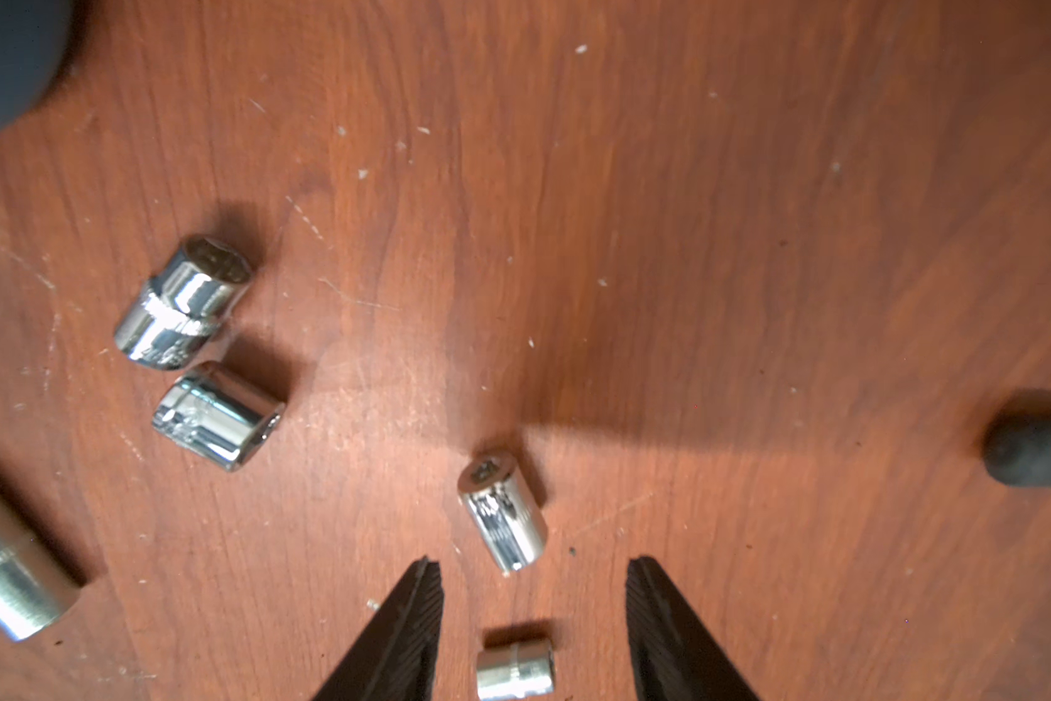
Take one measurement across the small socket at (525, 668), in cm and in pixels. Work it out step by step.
True size ≈ 2.6 cm
Opposite edges: (475, 678), (553, 664)
Size in pixels = √((553 - 475)² + (678 - 664)²) = 79 px
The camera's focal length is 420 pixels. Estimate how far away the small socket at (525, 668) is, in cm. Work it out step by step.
Depth = focal length × true size / size in pixels = 420 × 2.6 / 79 = 13.8 cm
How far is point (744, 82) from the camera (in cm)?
9.2
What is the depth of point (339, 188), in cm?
9.8
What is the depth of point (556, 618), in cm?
14.3
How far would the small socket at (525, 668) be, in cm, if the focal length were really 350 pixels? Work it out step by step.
Depth = focal length × true size / size in pixels = 350 × 2.6 / 79 = 11.5 cm
